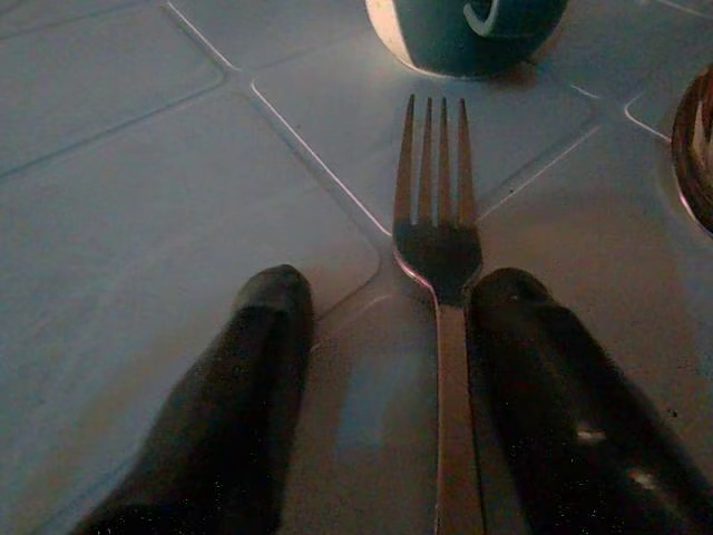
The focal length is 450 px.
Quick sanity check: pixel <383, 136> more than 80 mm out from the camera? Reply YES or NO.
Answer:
YES
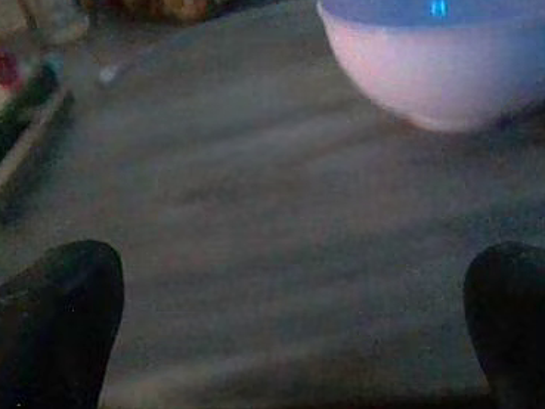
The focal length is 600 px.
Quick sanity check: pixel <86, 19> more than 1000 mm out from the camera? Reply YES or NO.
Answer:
NO
